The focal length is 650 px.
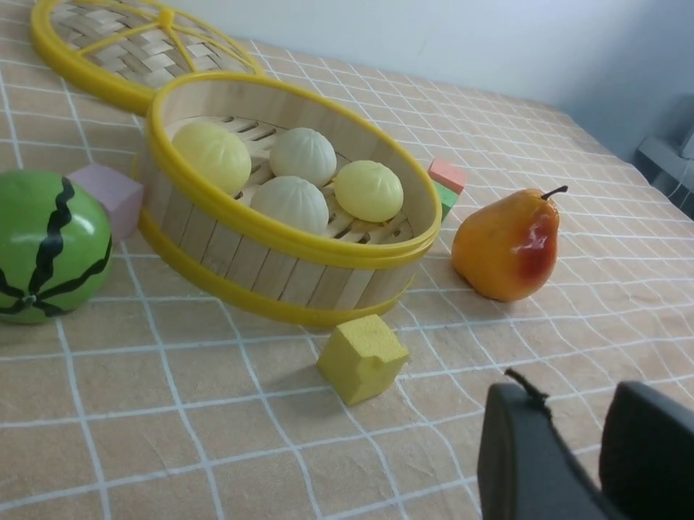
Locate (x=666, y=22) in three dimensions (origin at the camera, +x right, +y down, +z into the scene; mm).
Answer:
(548, -409, 1158)

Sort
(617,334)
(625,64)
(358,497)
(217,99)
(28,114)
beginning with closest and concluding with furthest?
(358,497)
(28,114)
(217,99)
(617,334)
(625,64)

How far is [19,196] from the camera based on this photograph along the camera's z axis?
0.292 meters

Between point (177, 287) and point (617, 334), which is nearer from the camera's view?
point (177, 287)

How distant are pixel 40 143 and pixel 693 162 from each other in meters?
1.324

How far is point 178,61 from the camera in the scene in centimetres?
58.1

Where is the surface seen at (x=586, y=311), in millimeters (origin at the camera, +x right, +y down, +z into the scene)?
(215, 47, 600)

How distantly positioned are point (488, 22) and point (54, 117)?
693 mm

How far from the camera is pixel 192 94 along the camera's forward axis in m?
0.493

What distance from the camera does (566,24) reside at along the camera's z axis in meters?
1.052

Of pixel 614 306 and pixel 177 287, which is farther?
pixel 614 306

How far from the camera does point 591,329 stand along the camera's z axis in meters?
0.576

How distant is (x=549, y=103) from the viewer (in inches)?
45.87

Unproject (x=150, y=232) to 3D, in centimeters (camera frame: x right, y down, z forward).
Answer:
(-12.5, -1.7, 41.2)

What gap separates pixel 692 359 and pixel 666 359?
41 mm

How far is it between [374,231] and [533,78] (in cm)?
72.7

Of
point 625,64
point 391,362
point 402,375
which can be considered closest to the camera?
point 391,362

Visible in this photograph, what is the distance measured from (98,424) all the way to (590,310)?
0.456m

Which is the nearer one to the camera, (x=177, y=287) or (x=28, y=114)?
(x=177, y=287)

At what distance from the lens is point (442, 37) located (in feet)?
3.122

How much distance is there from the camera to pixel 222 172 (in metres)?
0.427

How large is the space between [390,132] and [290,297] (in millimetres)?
402

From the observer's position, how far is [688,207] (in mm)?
1372
